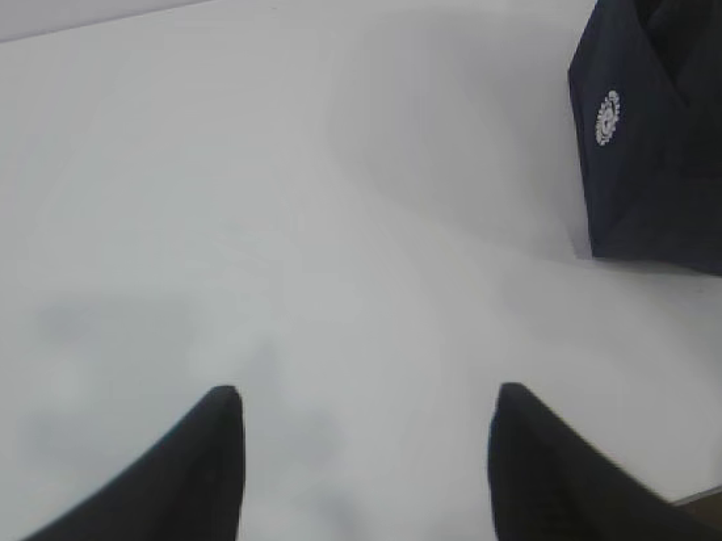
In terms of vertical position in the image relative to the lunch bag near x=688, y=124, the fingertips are further down.
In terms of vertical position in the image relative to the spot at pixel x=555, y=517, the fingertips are further up.
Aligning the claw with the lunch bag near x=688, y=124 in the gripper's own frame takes 6.8 in right and 0.6 in up.
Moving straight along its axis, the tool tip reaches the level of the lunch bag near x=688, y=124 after 9.6 in.
